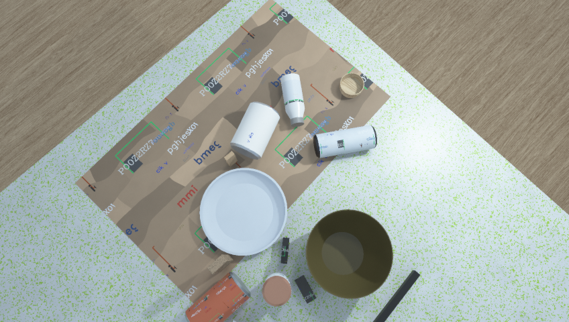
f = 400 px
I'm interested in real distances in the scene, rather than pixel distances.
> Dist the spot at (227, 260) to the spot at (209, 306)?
4 inches
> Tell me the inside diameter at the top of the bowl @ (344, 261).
7 inches
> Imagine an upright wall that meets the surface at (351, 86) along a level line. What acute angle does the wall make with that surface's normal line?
0°
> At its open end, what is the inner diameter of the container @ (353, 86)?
2 inches
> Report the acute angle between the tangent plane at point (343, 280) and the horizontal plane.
47°
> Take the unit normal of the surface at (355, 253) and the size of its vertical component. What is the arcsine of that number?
90°
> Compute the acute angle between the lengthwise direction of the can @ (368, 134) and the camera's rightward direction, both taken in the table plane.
10°
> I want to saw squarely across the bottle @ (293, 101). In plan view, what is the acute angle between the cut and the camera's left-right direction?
11°
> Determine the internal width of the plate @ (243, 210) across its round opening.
7 inches
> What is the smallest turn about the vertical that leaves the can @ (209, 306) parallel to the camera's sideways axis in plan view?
41°
